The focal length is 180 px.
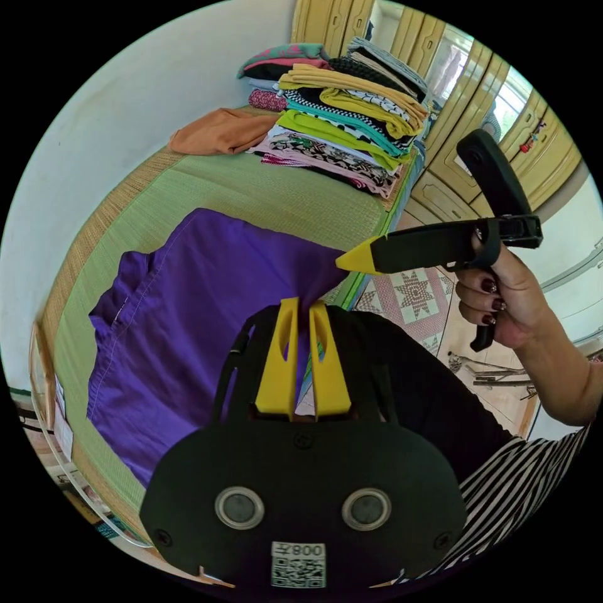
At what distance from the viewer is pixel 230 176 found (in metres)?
0.626

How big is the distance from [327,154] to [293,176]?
0.626 ft

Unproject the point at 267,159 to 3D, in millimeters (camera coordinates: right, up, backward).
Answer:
(-166, 688, -648)

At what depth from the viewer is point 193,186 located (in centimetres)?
59.6

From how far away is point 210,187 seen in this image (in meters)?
0.603

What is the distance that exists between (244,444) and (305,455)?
20 mm

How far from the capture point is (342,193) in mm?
665

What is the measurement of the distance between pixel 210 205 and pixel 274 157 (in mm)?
386

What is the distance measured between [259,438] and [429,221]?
245.2cm

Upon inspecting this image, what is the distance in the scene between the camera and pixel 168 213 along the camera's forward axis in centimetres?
55.8

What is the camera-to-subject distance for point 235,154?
66.1 cm

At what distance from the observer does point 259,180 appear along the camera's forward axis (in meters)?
0.635

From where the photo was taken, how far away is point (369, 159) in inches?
21.87

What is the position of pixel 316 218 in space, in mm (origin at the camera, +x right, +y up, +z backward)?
(51, 336, -619)

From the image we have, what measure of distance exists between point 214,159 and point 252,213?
481 mm

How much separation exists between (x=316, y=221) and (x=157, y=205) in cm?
73.4

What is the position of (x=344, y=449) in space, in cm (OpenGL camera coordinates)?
(1.3, -4.5, -4.5)

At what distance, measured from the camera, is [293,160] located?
662 mm
